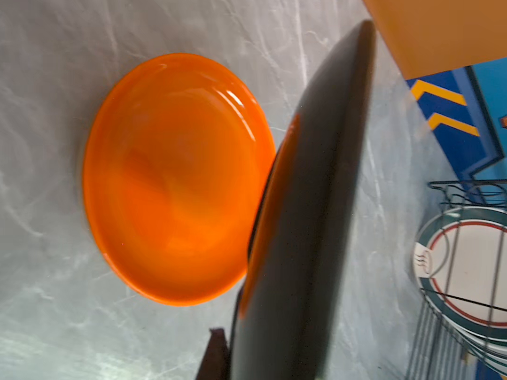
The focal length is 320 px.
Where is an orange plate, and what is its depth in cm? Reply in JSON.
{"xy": [179, 151], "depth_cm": 21.5}
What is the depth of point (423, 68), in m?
0.502
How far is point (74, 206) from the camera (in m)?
0.194
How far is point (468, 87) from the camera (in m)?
0.496
